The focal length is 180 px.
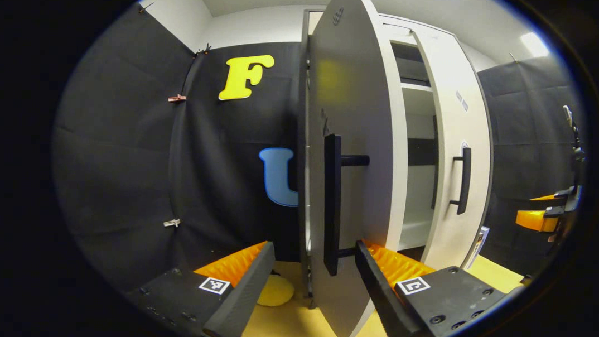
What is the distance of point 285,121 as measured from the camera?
2.782ft

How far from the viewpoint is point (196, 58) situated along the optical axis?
0.80 m

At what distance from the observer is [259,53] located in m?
0.84

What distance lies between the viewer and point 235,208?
2.817 ft

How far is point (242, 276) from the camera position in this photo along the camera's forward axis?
0.296 feet

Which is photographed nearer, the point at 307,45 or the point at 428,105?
the point at 307,45

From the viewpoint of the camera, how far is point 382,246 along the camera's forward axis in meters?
0.12

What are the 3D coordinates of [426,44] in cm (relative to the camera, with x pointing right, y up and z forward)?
(20.2, 23.0, 16.5)

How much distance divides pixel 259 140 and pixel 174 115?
51.5 centimetres

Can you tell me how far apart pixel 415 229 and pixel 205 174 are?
0.95 metres

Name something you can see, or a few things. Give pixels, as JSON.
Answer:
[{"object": "black handle", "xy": [332, 202]}]

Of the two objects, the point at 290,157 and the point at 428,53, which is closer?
the point at 428,53

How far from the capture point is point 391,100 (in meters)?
0.12

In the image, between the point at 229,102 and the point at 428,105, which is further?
the point at 229,102

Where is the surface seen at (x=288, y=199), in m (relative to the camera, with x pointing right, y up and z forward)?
(-0.057, -0.172, 0.861)

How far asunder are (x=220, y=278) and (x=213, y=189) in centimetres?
85.2

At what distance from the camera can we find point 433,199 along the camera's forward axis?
1.944ft

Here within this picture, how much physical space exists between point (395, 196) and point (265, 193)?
2.590ft
